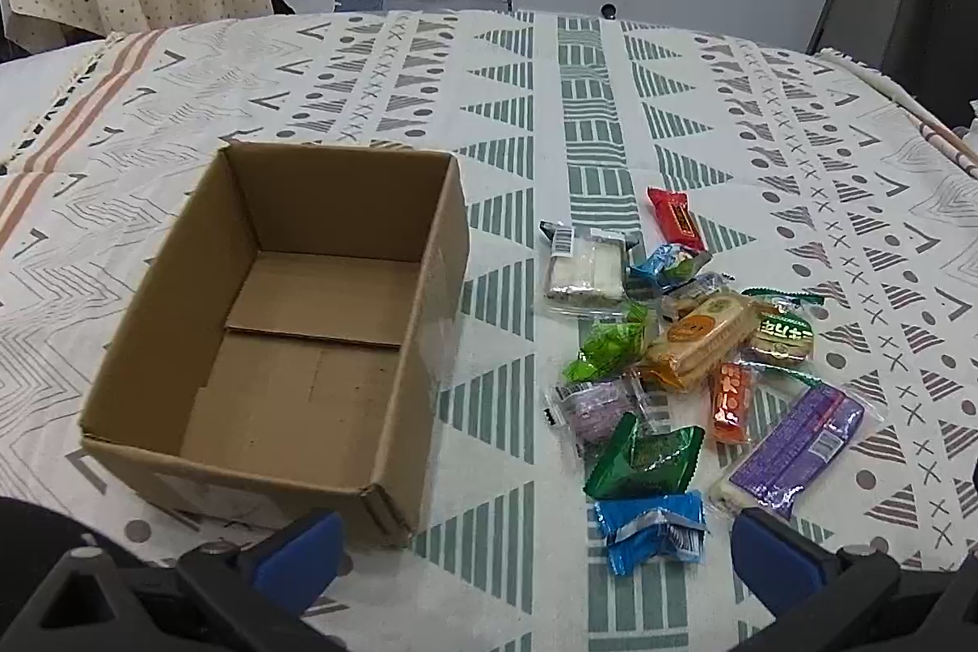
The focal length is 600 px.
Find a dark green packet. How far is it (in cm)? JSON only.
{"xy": [636, 466], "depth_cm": 30.0}
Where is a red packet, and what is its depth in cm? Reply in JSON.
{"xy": [676, 225], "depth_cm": 42.6}
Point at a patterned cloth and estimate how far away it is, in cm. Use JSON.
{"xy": [807, 178], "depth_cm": 51.5}
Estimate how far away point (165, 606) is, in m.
0.07
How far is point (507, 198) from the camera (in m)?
0.45
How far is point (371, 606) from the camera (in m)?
0.28
